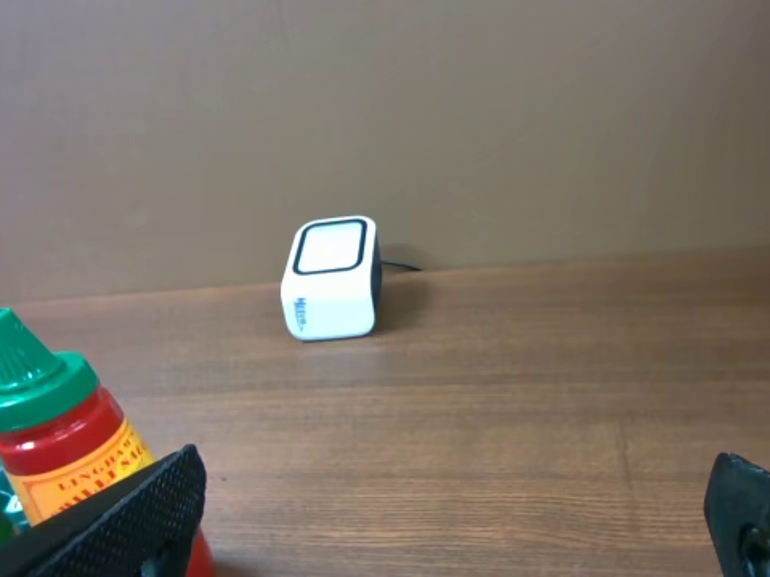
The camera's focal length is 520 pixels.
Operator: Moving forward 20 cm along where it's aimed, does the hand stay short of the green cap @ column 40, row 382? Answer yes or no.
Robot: no
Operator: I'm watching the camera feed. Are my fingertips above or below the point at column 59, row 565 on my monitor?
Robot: above
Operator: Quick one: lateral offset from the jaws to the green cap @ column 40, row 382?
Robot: left 16.5 cm
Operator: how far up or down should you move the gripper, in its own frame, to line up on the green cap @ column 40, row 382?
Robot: down 4.8 cm
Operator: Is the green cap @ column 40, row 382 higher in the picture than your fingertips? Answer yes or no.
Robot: yes
